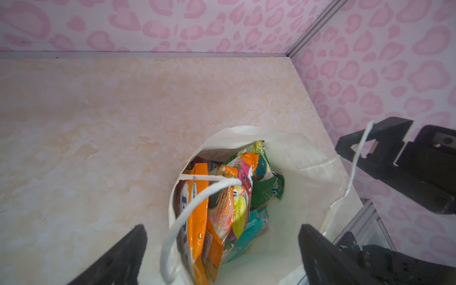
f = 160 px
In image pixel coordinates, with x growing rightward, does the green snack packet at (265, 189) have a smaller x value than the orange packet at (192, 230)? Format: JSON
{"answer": "no"}

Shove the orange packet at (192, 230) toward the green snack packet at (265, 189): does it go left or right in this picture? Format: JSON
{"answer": "right"}

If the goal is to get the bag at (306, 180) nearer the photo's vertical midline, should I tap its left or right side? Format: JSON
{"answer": "right"}

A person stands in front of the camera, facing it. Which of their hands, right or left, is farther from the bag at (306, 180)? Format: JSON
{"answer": "right"}

